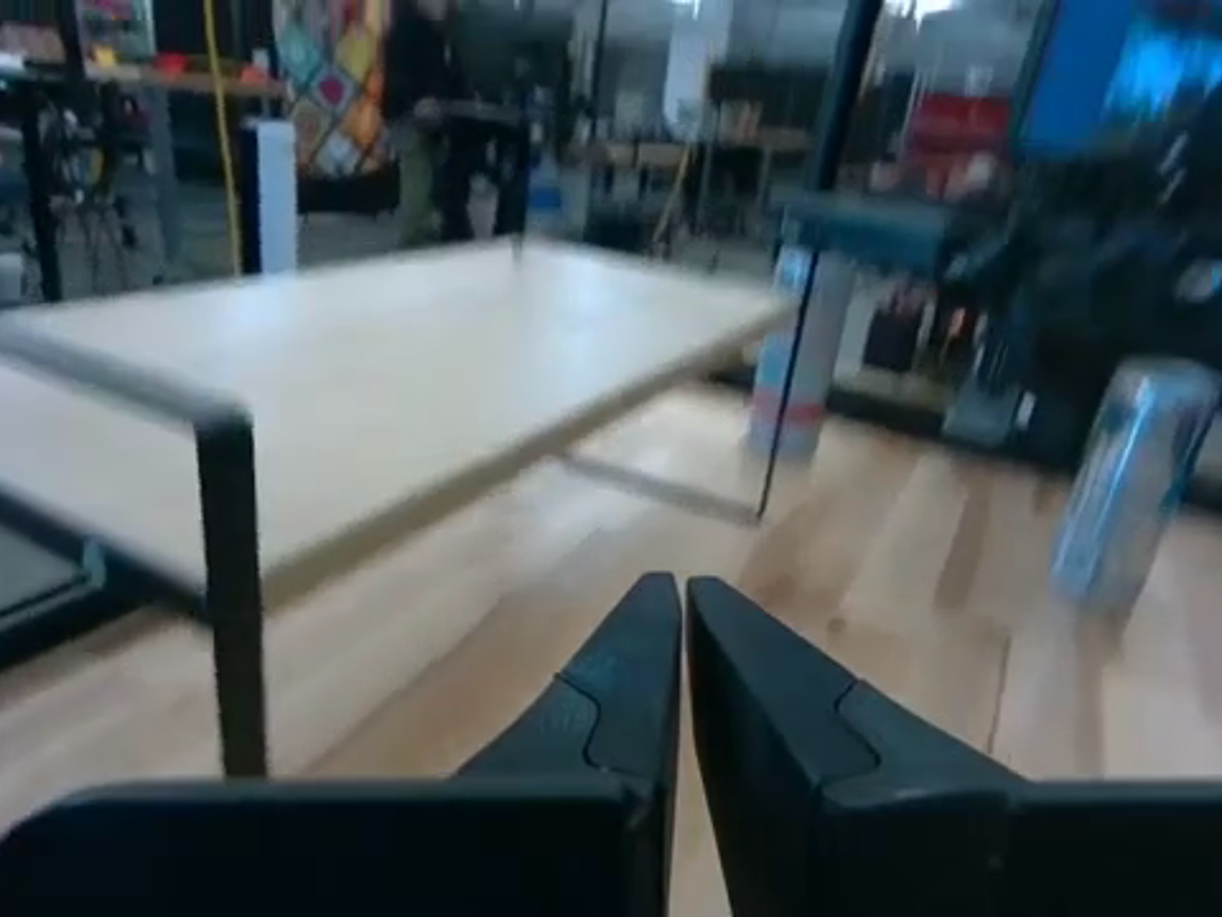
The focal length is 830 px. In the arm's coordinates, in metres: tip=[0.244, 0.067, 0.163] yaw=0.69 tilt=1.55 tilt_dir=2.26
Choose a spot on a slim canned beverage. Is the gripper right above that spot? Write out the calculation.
Slim canned beverage: pixel (1151, 424)
Where the gripper would land: below the image
Error right in the image ≈ 0.289 m
Error up in the image ≈ 0.323 m
Image right, in the arm's axes = (cos(yaw), sin(yaw)) = (cos(0.69), sin(0.69)) = (0.771, 0.637)
Image up, in the arm's axes = (-sin(yaw), cos(yaw)) = (-0.637, 0.771)
Move = error right · image right + error up · image up = 0.289 · (0.771, 0.637) + 0.323 · (-0.637, 0.771) = (0.017, 0.433) m
Target = tip + move = (0.244, 0.067) + (0.017, 0.433) = (0.261, 0.500) m
Length of the move = √(0.017² + 0.433²) = 0.433 m
Lined up (within 0.02 m)? 0.433 ≥ 0.02, so no
